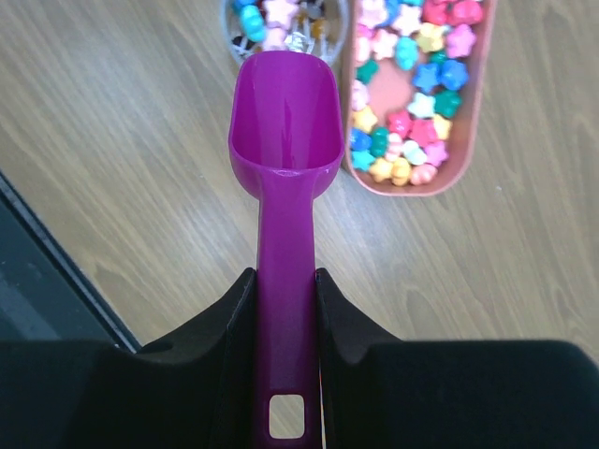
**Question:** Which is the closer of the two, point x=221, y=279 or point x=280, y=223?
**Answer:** point x=280, y=223

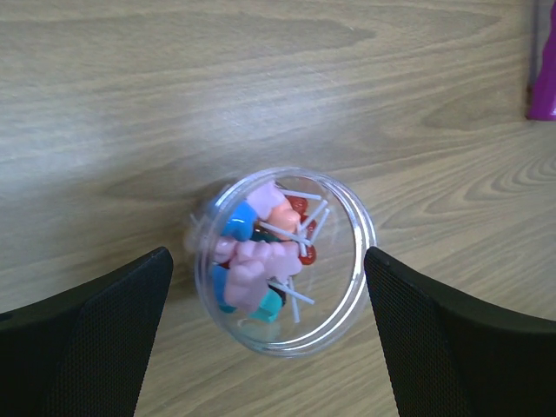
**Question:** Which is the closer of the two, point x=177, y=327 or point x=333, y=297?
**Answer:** point x=177, y=327

